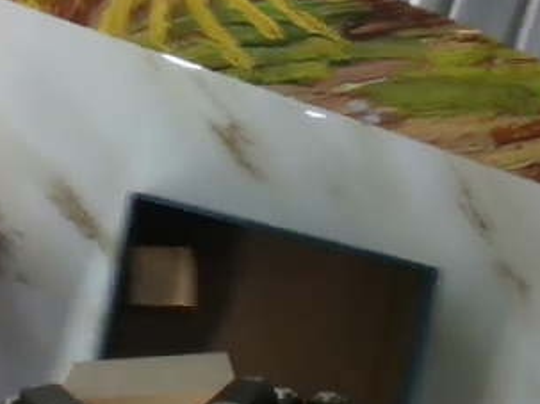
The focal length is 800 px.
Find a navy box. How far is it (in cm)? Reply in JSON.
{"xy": [310, 305], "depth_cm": 43.7}
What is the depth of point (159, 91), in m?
0.44
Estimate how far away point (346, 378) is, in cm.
43.6
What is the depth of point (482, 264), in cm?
43.7
